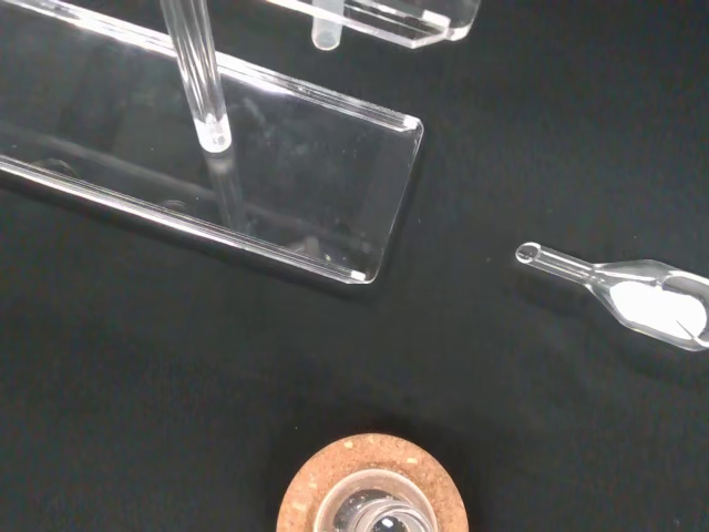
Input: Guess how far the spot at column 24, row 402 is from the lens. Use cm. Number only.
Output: 30.2
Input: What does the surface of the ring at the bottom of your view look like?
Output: It is tan and speckled with lighter and darker flecks, like cork.
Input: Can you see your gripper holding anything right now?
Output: No, I can't see anything clearly being held by my gripper.
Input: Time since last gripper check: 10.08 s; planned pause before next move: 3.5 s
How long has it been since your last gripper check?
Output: 10.08 s
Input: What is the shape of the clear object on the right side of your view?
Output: Bulb-like with a narrow neck
